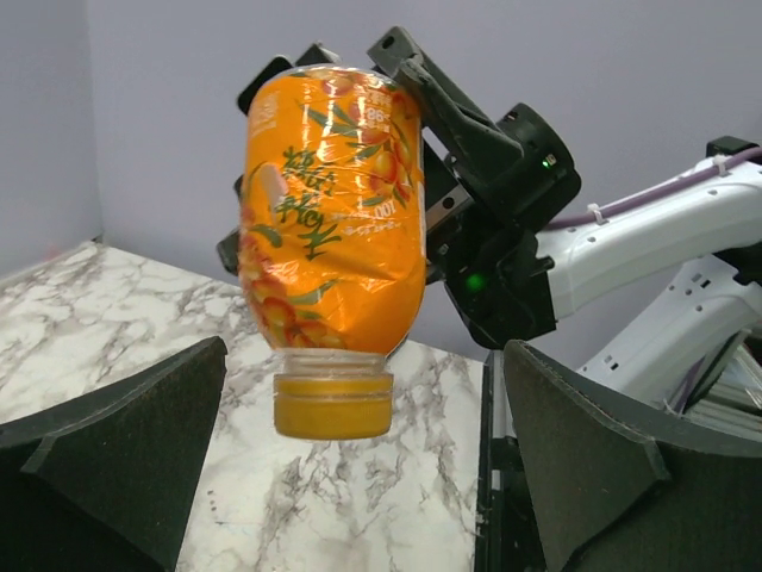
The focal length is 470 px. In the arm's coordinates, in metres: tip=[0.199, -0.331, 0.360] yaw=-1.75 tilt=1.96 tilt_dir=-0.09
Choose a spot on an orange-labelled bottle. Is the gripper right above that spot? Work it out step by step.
Orange-labelled bottle: at (331, 255)
Going straight down, the gripper lands at: (363, 350)
Gap right in the image ≈ -0.014 m
Gap up in the image ≈ 0.007 m
Image right, in the arm's axes = (cos(yaw), sin(yaw)) = (cos(-1.75), sin(-1.75)) = (-0.178, -0.984)
Image up, in the arm's axes = (-sin(yaw), cos(yaw)) = (0.984, -0.178)
Move = gap right × image right + gap up × image up = -0.014 × (-0.178, -0.984) + 0.007 × (0.984, -0.178) = (0.009, 0.013) m
Target = tip + move = (0.199, -0.331) + (0.009, 0.013) = (0.208, -0.318) m
Length of the move = √(0.009² + 0.013²) = 0.016 m
Lined up (within 0.02 m)? 0.016 < 0.02, so yes
